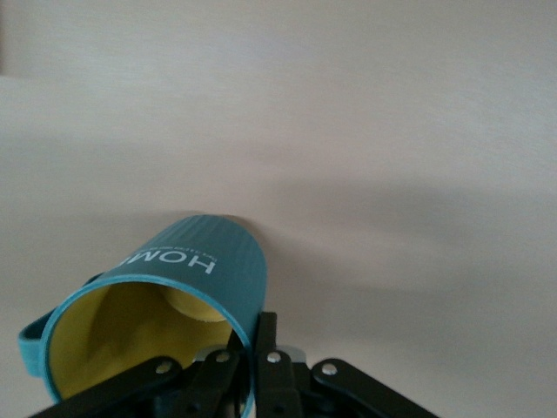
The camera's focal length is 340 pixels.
- Now find how far the point at (81,31) is from the point at (130,209). [centimeters] Number only.
= 11.2
- Range to the point at (130,209) (centimeters)? Number only.
= 22.8
- What distance is the point at (391,187) from the camera at (centimeters)? Number only.
= 22.0
